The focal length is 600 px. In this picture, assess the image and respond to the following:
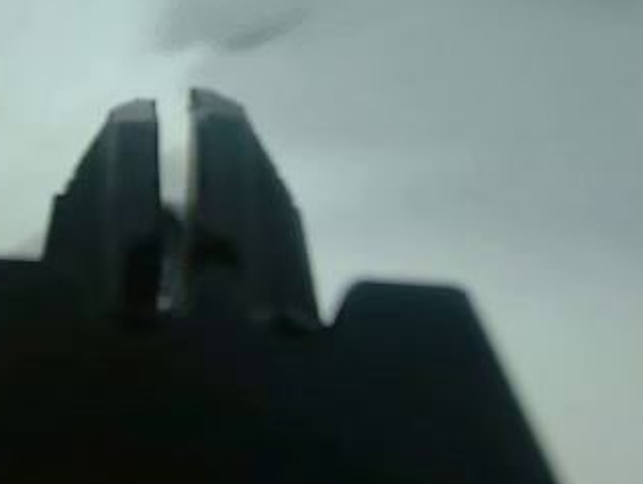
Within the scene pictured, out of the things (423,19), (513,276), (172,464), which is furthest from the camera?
(513,276)

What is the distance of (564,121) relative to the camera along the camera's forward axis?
132mm

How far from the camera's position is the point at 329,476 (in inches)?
1.86

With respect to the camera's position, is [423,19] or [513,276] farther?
[513,276]

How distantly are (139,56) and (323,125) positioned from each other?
43 millimetres

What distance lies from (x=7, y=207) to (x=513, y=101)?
125 millimetres

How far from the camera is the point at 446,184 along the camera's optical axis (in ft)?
0.468

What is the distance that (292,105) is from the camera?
0.423ft

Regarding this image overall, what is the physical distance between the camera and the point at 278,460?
0.154ft

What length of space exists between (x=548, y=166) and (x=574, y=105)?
15 mm

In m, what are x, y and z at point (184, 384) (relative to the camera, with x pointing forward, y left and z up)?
(0.049, 0.011, -0.012)

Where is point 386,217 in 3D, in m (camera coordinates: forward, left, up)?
(0.149, -0.015, 0.006)

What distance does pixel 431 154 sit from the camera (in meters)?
0.137

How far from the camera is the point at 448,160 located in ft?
0.454

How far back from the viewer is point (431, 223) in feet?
0.492

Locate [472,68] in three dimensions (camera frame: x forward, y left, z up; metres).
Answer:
(0.124, -0.029, 0.034)

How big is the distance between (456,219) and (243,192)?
81 mm

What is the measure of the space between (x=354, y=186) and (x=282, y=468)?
0.333ft

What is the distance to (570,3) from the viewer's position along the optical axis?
0.117 metres

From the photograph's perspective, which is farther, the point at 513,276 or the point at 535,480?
the point at 513,276

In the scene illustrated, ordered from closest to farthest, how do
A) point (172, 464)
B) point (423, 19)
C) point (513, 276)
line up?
point (172, 464)
point (423, 19)
point (513, 276)

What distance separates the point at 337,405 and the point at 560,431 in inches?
6.53
